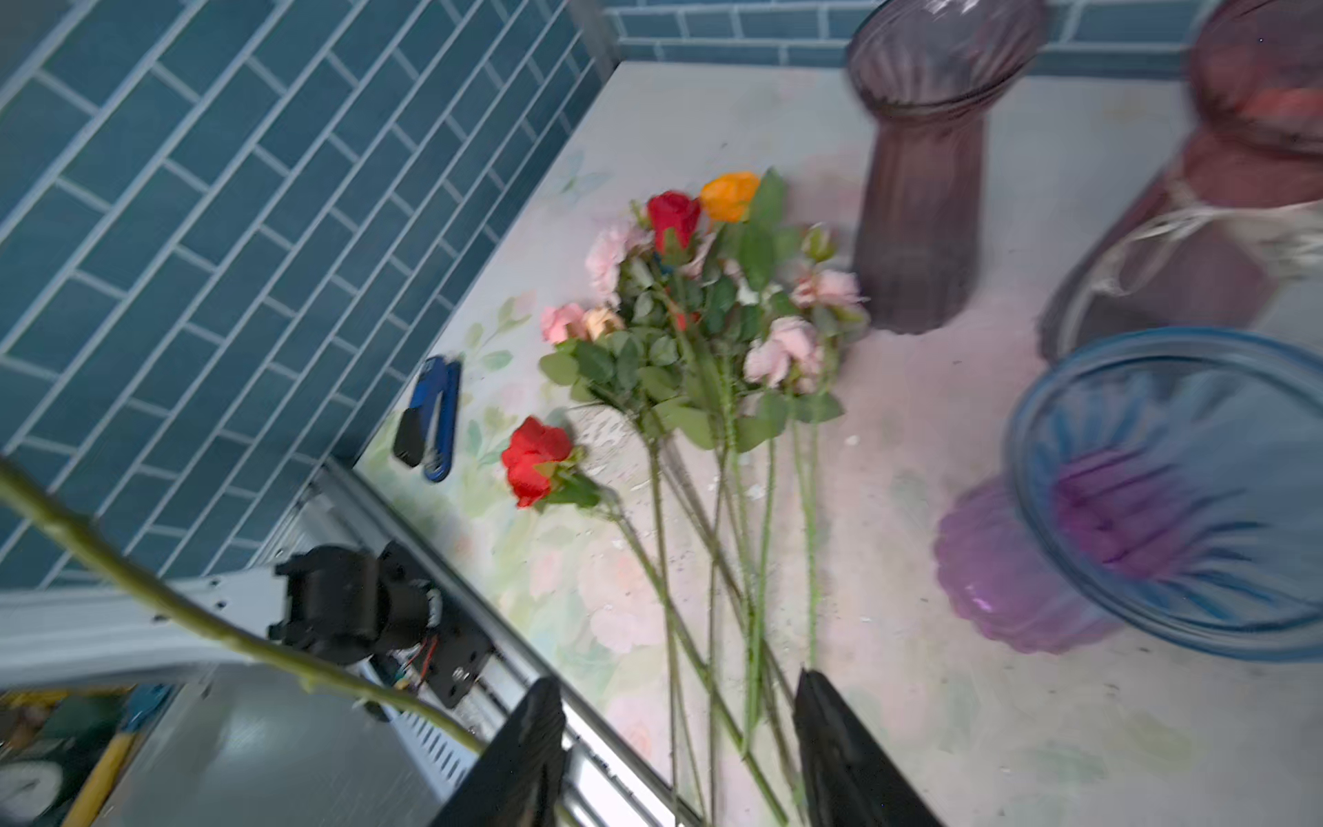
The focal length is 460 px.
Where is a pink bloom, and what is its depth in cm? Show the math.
Position in the image: (829, 288)
Opposite edges: (794, 288), (858, 287)
Size in the image = √((858 − 794)² + (288 − 287)²) = 64 px
Physical size ≈ 5.3 cm
Distance = focal length × physical size ÷ size in the image = 460 × 5.3 ÷ 64 = 38.1 cm
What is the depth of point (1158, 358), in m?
0.166
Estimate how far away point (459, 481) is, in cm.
55.9
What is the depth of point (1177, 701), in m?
0.285
